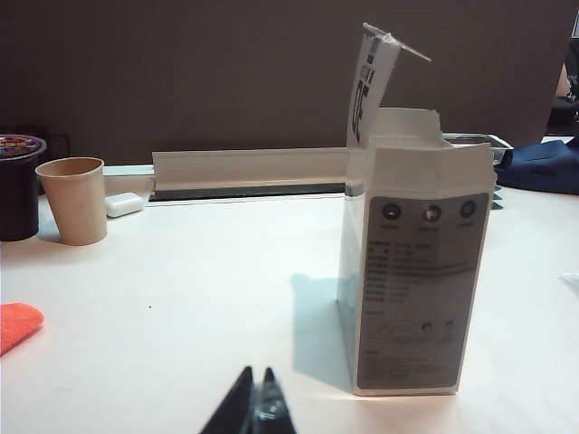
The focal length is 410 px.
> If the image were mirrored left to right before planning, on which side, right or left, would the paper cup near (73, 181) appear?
Right.
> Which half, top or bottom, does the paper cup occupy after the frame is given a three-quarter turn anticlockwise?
Top.
